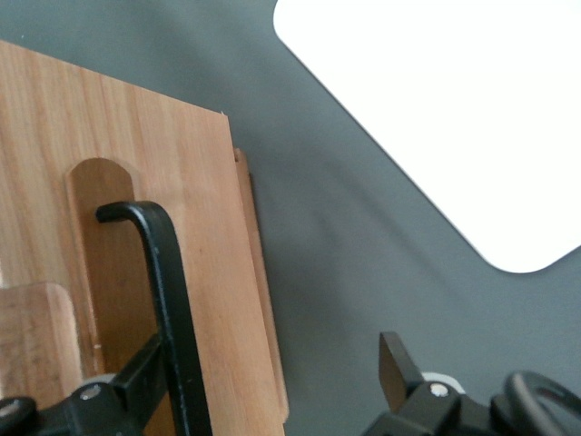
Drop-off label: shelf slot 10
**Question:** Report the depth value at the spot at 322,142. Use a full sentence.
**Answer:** Along the camera's viewing axis, the spot at 322,142 is 39.2 cm out.

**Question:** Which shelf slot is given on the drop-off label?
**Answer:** The label gives shelf slot 10.

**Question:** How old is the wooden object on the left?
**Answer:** Can't tell from the photo.

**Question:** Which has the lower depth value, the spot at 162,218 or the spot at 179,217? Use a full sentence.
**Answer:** Measured from the camera, the closer of the spot at 162,218 and the spot at 179,217 is the spot at 162,218.

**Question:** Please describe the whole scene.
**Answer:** A light wooden object with rounded recesses or pieces sits on the left, and a bright white panel with rounded corners is at the upper right, both against a grey surface. Black gripper parts reach in along the bottom edge, with a curved black bar in front of the wood.

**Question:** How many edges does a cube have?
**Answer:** Twelve edges.

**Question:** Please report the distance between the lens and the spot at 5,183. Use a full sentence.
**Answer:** The camera is separated from the spot at 5,183 by 12.9 cm.

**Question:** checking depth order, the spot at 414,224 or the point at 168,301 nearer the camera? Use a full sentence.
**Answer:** When the spot at 414,224 and the point at 168,301 are compared by distance to the camera, the closer is the point at 168,301.

